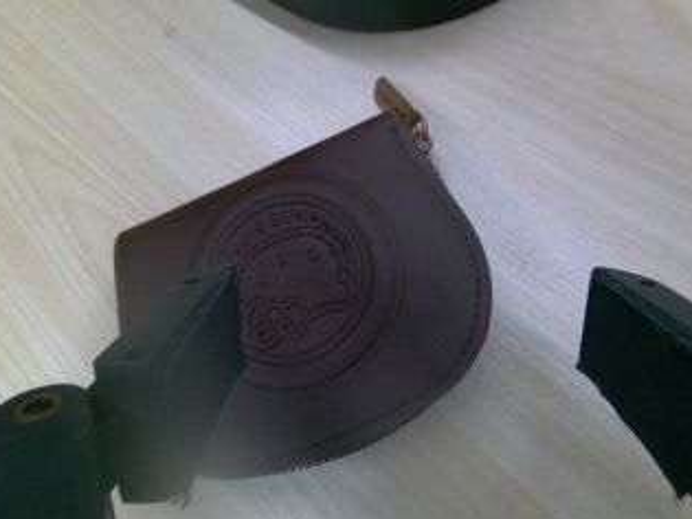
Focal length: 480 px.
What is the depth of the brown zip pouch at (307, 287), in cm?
14.1
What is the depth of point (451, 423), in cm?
14.5
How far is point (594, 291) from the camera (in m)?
0.092
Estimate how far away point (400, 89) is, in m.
0.170
